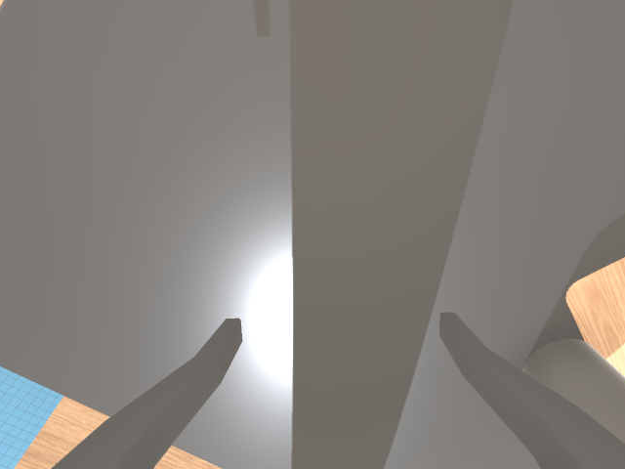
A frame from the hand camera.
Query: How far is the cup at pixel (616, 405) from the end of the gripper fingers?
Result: Roughly 20.2 cm.
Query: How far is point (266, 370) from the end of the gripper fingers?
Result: Roughly 17.4 cm.
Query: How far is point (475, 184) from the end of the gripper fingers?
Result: Roughly 13.5 cm.
